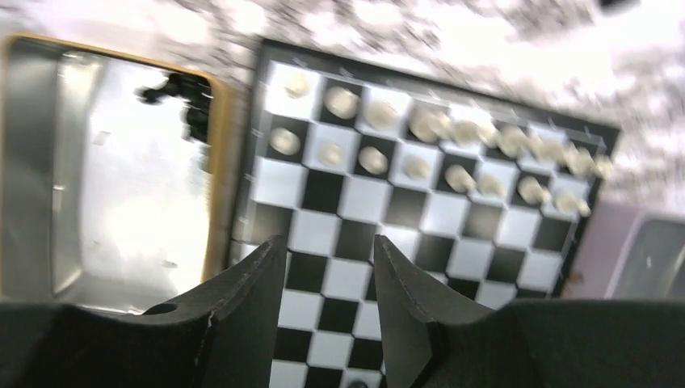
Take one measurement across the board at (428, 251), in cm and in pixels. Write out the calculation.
Actual span ≈ 27.3 cm
Opposite edges: (236, 205), (562, 284)
Span in pixels = √((562 − 236)² + (284 − 205)²) = 335 px
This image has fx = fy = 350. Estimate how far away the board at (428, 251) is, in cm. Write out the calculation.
Depth = focal length × actual span / span in pixels = 350 × 27.3 / 335 = 28.5 cm
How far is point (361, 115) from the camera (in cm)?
24.3
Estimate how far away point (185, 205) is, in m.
0.260
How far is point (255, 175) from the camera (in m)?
0.246
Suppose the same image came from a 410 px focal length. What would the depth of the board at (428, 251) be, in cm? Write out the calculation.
Depth = focal length × actual span / span in pixels = 410 × 27.3 / 335 = 33.4 cm
